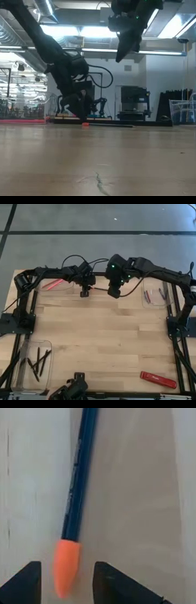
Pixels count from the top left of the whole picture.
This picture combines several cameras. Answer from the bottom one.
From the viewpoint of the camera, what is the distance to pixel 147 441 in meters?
0.14

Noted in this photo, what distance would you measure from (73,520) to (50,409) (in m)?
0.06

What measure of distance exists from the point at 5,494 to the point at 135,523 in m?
0.06

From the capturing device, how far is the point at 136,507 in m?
0.13

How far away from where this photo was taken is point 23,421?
14.4 centimetres

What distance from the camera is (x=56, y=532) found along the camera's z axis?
0.13 meters

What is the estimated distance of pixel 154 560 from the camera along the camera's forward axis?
128 millimetres

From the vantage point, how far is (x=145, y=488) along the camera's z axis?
0.444 ft

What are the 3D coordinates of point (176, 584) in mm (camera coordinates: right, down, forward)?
(32, 33, 126)

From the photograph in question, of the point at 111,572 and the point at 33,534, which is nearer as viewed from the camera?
the point at 111,572

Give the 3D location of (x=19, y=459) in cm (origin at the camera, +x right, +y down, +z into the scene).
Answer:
(-3.9, -2.3, 13.9)

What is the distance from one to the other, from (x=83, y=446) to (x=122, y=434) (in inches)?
0.74

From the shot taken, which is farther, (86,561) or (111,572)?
(86,561)

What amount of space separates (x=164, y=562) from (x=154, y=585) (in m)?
0.01

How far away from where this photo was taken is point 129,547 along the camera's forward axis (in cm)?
12.9

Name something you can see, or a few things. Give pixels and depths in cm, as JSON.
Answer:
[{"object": "dark-barrelled pen", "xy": [82, 462], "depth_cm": 13.8}]

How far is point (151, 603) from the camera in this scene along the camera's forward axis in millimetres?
71
